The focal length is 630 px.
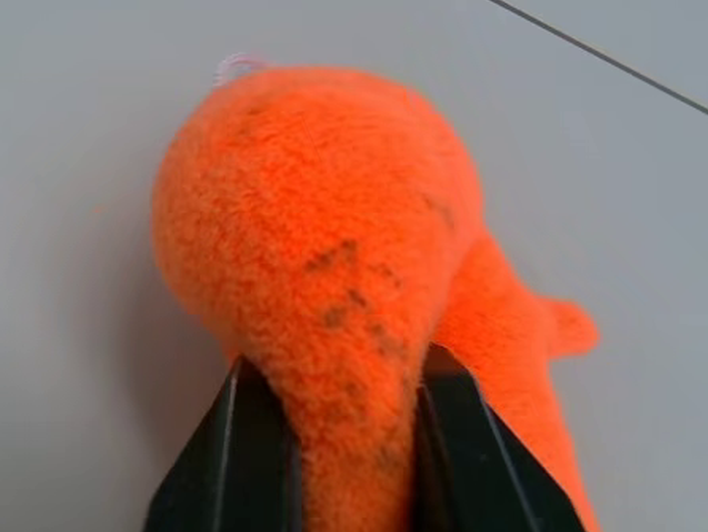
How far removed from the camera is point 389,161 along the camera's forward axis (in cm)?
8.1

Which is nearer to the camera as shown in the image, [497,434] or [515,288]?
[497,434]

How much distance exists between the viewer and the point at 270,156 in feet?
0.252

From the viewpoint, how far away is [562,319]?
5.64 inches

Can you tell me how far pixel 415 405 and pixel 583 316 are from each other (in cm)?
9.5

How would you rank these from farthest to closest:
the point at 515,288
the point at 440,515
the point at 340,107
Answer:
the point at 515,288, the point at 340,107, the point at 440,515

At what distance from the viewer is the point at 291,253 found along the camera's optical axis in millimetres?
71

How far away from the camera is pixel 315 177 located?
0.076 meters

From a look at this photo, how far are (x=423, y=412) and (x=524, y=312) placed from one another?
5.6cm

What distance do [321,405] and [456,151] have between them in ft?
0.161

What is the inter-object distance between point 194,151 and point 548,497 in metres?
0.060

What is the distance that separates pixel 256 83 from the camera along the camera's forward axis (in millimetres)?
98

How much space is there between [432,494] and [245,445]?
1.9 centimetres

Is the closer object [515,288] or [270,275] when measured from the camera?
[270,275]

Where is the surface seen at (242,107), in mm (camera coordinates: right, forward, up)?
(-16, 87, 22)

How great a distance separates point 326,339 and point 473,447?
0.061 feet

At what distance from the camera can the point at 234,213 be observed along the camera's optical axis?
75 mm

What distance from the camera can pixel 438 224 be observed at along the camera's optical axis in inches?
3.22

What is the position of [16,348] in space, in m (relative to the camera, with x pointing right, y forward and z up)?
(-0.069, 0.121, -0.017)

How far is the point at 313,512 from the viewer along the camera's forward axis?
0.209 feet

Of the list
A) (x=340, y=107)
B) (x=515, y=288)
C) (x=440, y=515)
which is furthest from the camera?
(x=515, y=288)

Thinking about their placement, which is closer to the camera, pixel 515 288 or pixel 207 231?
pixel 207 231

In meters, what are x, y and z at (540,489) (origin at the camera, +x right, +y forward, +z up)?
(0.018, 0.063, -0.022)
